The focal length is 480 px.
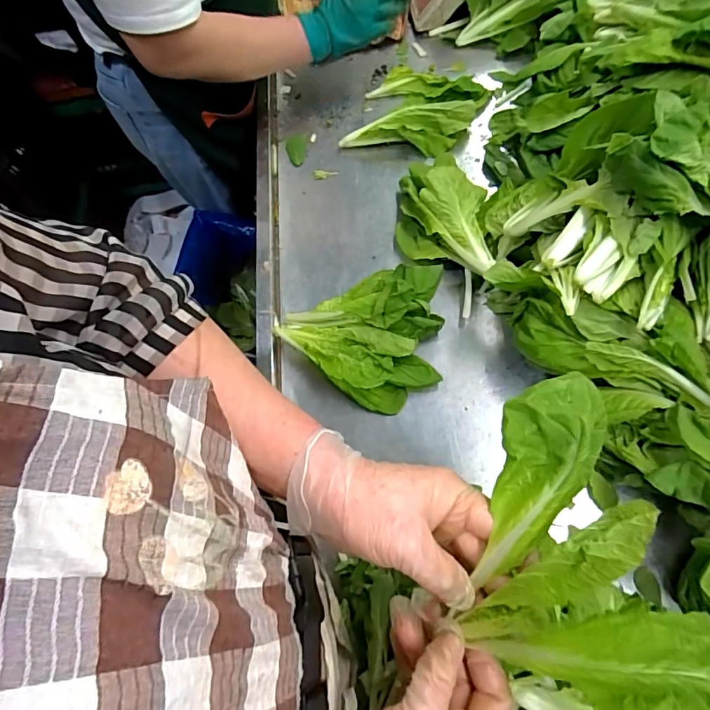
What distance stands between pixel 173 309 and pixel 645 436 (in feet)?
1.340

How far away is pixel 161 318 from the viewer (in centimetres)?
32.8

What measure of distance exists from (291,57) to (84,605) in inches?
27.45

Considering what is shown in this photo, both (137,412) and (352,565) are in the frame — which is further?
(352,565)

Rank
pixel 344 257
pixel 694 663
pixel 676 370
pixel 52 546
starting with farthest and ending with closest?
pixel 344 257, pixel 676 370, pixel 694 663, pixel 52 546

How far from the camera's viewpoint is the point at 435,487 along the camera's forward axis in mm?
315

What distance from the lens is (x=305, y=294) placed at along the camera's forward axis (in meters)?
0.609

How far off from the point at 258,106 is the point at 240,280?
15.17 inches

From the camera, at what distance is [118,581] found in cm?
19.1

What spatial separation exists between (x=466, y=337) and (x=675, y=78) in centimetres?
33.3

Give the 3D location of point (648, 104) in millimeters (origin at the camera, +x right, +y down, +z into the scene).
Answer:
(272, -233, 418)

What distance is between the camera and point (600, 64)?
482 mm

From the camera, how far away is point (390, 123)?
641 mm

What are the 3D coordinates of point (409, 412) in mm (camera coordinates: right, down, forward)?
(61, 61, 543)

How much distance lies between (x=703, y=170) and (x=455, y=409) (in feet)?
1.022

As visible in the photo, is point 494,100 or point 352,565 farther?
point 494,100

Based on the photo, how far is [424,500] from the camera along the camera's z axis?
31.0 centimetres

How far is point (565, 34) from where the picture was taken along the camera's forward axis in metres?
0.605

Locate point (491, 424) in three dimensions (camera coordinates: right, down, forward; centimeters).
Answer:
(14.6, 7.1, 51.8)

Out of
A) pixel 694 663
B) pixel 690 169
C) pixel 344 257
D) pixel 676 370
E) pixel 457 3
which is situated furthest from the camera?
pixel 457 3

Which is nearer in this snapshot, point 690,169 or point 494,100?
point 690,169

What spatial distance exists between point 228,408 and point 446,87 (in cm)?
59.0

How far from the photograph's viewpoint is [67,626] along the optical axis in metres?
0.175
